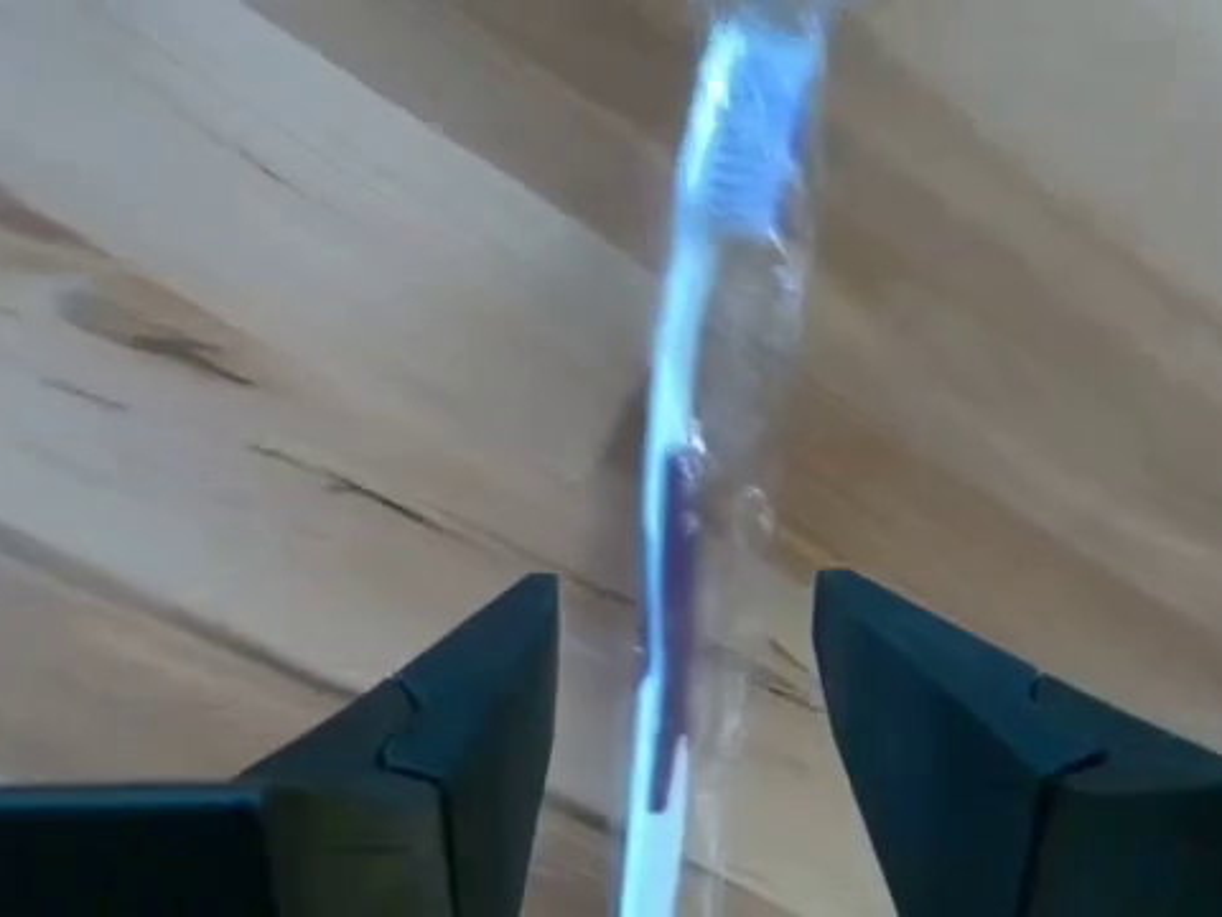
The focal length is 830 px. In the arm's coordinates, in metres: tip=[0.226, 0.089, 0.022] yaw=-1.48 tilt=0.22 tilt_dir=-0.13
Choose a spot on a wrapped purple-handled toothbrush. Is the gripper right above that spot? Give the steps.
Wrapped purple-handled toothbrush: pixel (688, 459)
Going straight down, the gripper lands at: (674, 535)
Error right in the picture: about 0.002 m
Error up in the picture: about 0.013 m
Picture right, in the arm's axes = (cos(yaw), sin(yaw)) = (cos(-1.48), sin(-1.48)) = (0.091, -0.996)
Picture up, in the arm's axes = (-sin(yaw), cos(yaw)) = (0.996, 0.091)
Move = error right * picture right + error up * picture up = 0.002 * (0.091, -0.996) + 0.013 * (0.996, 0.091) = (0.013, -0.001) m
Goal = tip + move = (0.226, 0.089) + (0.013, -0.001) = (0.239, 0.088) m
Distance to move = sqrt(0.013^2 + (-0.001)^2) = 0.013 m
Lined up (within 0.02 m)? 0.013 < 0.02, so yes
